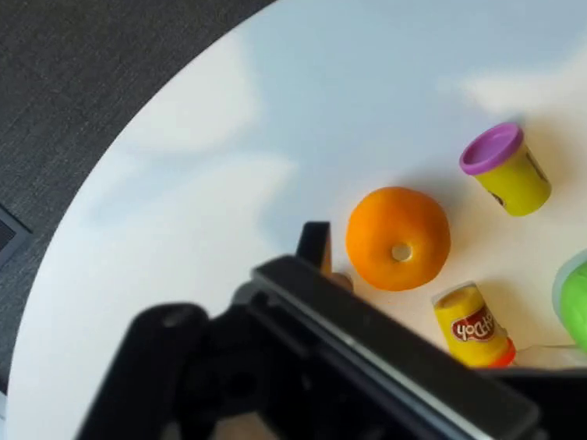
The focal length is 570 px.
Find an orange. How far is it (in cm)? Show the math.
Location: (397, 242)
Edge pixels: (346, 239), (450, 239)
Apparent size = 450 − 346 = 104 px
Physical size ≈ 7.4 cm
Depth = focal length × physical size / apparent size = 570 × 7.4 / 104 = 40.6 cm
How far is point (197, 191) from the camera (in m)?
0.451
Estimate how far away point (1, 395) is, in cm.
140.4
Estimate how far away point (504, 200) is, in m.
0.408
